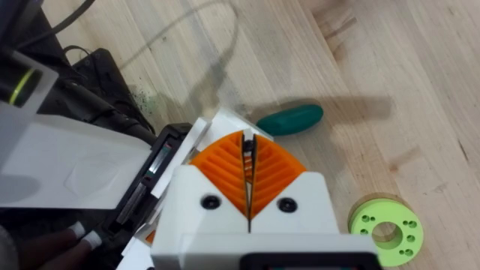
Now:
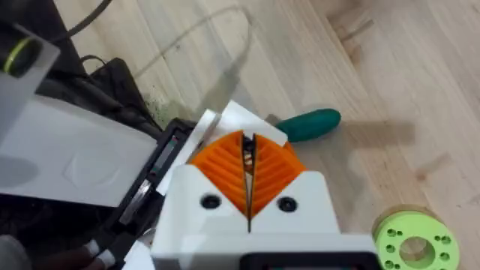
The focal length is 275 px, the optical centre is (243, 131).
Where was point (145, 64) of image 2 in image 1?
[130, 55]
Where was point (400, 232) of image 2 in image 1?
[373, 218]
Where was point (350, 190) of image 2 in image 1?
[330, 180]
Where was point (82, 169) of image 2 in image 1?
[81, 177]
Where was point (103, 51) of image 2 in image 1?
[86, 41]
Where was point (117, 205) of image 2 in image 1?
[114, 208]
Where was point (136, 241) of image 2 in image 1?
[133, 238]
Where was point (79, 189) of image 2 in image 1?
[79, 195]
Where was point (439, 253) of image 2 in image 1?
[406, 235]
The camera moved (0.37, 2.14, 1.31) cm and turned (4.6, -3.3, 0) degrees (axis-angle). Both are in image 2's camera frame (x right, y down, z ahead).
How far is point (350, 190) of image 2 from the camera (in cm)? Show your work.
In image 1: (330, 180)
Lens distortion: small
With the camera's turn undone = (330, 180) rotated by (-4.6, 3.3, 0) degrees = (350, 204)
Parallax in y = 204 - 190 = 14 px
Pixels from centre = 204 - 131 = 73 px
Depth = (focal length · move down - pixels from centre · move ahead) / parallax = (275 · 2.14 - 73 · 1.31) / 14 = (588.5 - 95.63) / 14 = 492.87 / 14 = 35.2 cm
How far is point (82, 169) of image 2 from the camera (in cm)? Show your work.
In image 1: (81, 177)
Lens distortion: small
With the camera's turn undone = (81, 177) rotated by (-4.6, 3.3, 0) degrees = (99, 198)
Parallax in y = 198 - 169 = 29 px
Pixels from centre = 198 - 131 = 67 px
Depth = (focal length · move down - pixels from centre · move ahead) / parallax = (275 · 2.14 - 67 · 1.31) / 29 = (588.5 - 87.77) / 29 = 500.73 / 29 = 17.3 cm
